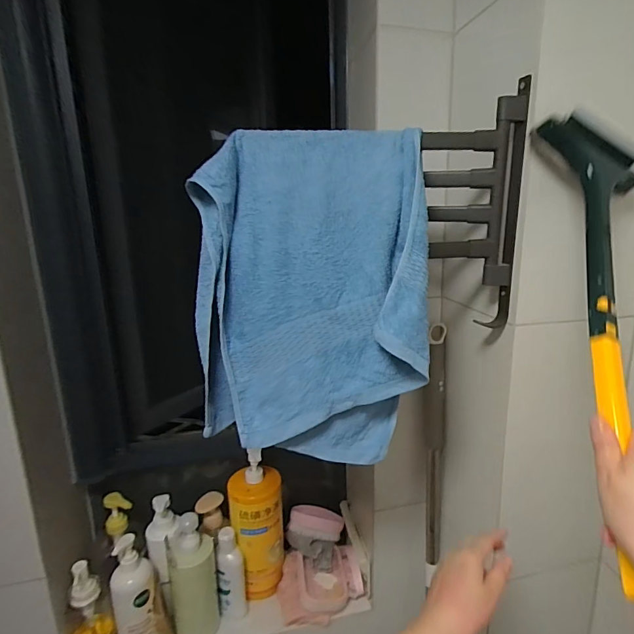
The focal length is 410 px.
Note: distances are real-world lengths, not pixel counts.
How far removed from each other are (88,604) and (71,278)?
531mm

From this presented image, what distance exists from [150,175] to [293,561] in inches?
33.95

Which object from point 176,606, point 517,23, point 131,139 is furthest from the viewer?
point 131,139

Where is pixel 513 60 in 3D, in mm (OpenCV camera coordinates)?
(301, -390, 591)

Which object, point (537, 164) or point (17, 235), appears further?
point (17, 235)

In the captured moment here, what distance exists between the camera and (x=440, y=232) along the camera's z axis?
65.4cm

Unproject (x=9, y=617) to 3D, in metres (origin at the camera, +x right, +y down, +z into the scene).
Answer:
(-0.496, 0.489, 0.725)

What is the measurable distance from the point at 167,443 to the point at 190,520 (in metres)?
0.194

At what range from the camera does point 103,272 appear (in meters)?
0.760

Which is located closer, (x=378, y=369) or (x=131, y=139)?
(x=378, y=369)

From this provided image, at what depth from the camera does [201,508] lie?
0.843 m

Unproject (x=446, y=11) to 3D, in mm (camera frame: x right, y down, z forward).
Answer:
(192, -450, 578)

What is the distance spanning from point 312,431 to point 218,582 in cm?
52.4

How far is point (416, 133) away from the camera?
45.4cm

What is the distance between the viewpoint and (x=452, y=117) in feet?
2.018

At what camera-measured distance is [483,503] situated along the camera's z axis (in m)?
0.620

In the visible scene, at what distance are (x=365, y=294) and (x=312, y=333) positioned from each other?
0.073 meters

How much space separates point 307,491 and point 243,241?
789 millimetres

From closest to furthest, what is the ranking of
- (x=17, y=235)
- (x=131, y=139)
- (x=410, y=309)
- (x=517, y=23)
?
(x=410, y=309) → (x=517, y=23) → (x=17, y=235) → (x=131, y=139)

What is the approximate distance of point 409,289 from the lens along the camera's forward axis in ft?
1.432

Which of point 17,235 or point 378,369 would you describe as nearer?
point 378,369

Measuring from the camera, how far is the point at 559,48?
43.3cm

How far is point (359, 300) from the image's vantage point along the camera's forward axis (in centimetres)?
45.9
